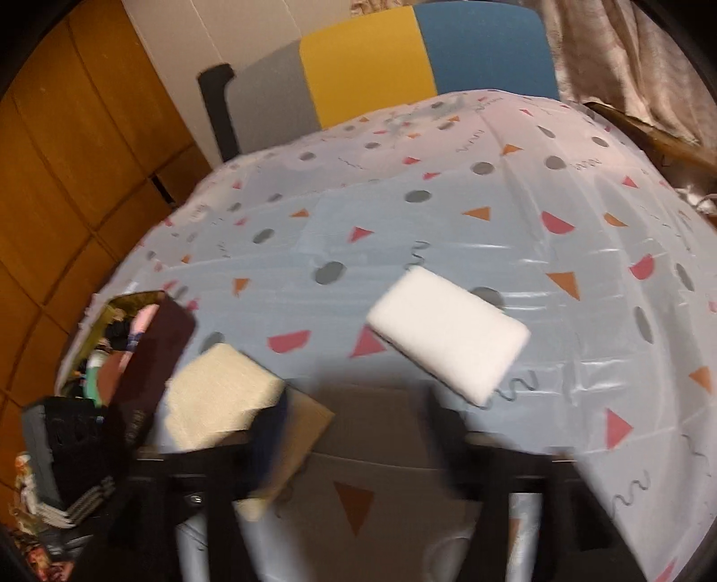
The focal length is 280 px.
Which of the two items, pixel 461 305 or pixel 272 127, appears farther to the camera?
pixel 272 127

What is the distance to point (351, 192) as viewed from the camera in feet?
1.122

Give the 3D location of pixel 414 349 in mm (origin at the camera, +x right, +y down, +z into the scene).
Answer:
(36, 23, 166)

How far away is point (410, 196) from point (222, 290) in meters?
0.243

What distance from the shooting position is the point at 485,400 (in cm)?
14.4

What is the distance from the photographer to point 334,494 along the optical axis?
0.137 metres

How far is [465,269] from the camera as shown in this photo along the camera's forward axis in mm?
209

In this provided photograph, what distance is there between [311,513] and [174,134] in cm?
163.7

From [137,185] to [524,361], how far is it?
4.766ft

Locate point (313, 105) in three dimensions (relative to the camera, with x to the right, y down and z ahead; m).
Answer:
(-0.137, -0.656, 0.688)

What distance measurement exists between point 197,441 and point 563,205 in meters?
0.366

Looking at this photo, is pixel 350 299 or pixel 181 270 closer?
pixel 350 299

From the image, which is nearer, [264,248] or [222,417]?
[222,417]

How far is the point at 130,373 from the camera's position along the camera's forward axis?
7.18 inches

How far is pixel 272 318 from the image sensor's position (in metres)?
0.238

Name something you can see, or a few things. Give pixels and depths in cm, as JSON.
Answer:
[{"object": "cloth", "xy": [220, 399], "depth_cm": 16.3}, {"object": "box", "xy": [148, 367], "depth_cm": 20.3}, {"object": "sponge", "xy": [448, 331], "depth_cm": 15.9}]

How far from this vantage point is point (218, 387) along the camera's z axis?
0.547ft

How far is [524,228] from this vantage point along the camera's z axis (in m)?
0.211
